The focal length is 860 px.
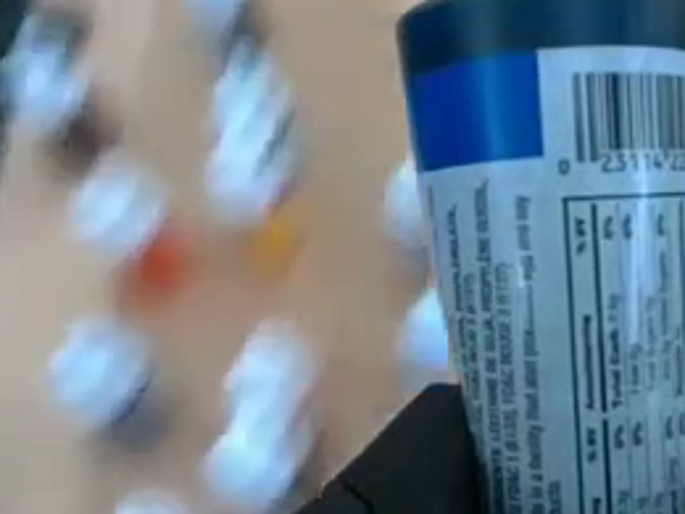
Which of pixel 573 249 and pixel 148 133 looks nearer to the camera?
pixel 573 249

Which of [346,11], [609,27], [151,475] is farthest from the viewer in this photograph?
[346,11]

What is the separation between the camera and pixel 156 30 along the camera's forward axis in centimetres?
32.6

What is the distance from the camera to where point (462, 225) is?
8.1 centimetres

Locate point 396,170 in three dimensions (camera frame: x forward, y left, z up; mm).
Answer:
(280, -18, 28)

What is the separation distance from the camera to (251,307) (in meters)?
0.27

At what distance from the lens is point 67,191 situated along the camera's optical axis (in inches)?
11.73

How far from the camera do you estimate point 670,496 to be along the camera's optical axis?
7.7 cm

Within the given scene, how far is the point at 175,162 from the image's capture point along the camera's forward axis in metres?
0.30

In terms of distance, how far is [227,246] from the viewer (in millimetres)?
277

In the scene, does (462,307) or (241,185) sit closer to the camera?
(462,307)

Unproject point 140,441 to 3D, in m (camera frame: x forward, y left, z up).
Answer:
(0.251, 0.054, -0.051)

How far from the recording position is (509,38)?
7.5 centimetres

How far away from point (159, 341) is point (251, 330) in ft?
0.09

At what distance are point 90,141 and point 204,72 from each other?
0.04 metres

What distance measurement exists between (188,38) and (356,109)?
0.236ft
